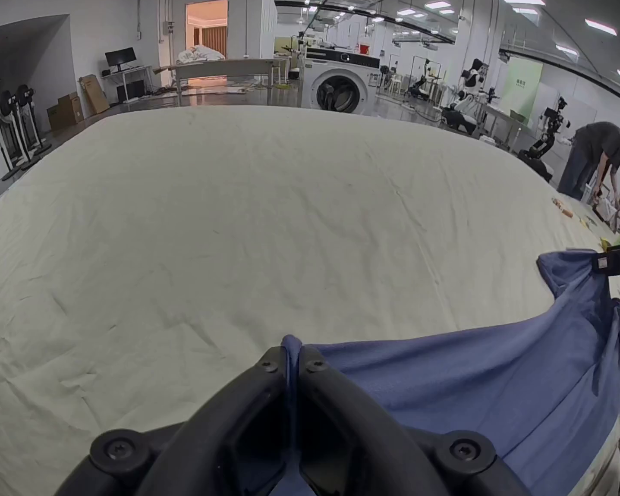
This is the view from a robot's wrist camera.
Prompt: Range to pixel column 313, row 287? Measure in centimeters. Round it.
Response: 24 cm.

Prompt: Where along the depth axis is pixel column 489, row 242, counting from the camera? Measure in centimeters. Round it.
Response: 34 cm.

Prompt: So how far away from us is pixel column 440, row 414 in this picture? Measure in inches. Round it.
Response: 5 in.

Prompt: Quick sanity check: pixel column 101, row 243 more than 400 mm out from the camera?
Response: No.

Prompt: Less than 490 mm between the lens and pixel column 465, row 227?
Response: Yes.

